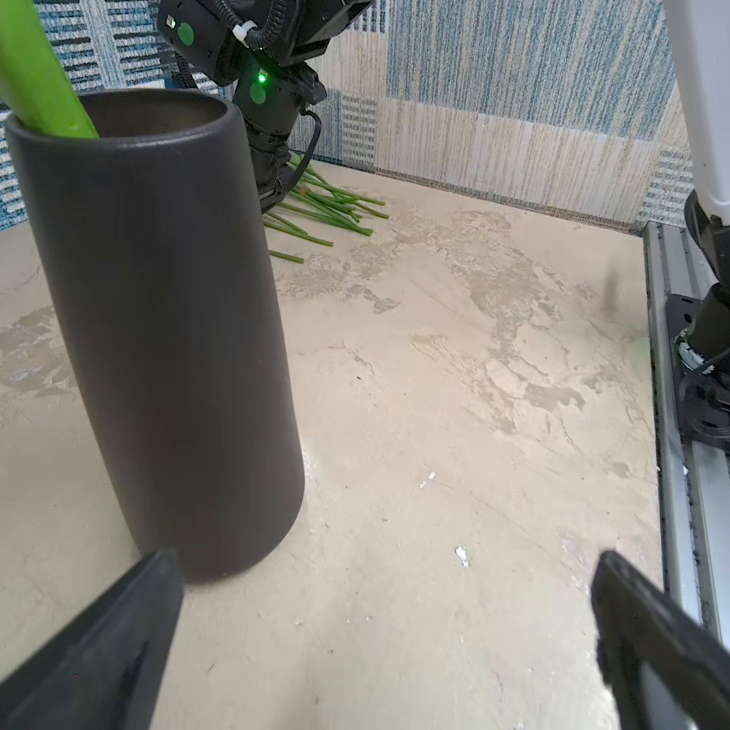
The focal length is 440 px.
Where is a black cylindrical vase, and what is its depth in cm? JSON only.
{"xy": [142, 201], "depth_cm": 13.2}
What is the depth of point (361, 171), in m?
0.809
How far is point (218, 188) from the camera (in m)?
0.145
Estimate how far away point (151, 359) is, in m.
0.159
